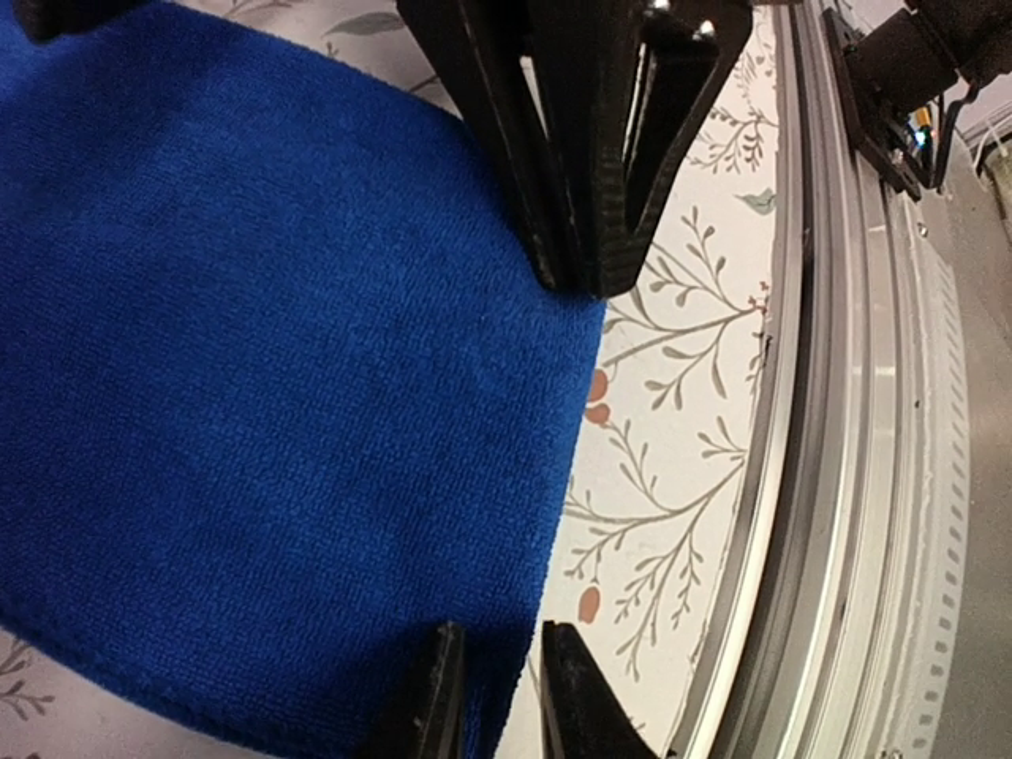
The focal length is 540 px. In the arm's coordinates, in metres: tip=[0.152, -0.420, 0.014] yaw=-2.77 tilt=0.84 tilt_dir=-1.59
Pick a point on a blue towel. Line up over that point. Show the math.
Blue towel: at (296, 378)
Going straight down, the gripper lands at: (502, 644)
Error right in the picture: about -0.040 m
Error up in the picture: about 0.048 m
Picture right, in the arm's axes = (cos(yaw), sin(yaw)) = (cos(-2.77), sin(-2.77)) = (-0.932, -0.363)
Picture up, in the arm's axes = (-sin(yaw), cos(yaw)) = (0.363, -0.932)
Move = error right * picture right + error up * picture up = -0.040 * (-0.932, -0.363) + 0.048 * (0.363, -0.932) = (0.055, -0.030) m
Target = tip + move = (0.152, -0.420) + (0.055, -0.030) = (0.207, -0.450) m
Distance to move = sqrt(0.055^2 + (-0.030)^2) = 0.063 m
Already lined up (within 0.02 m)? 0.063 >= 0.02, so no
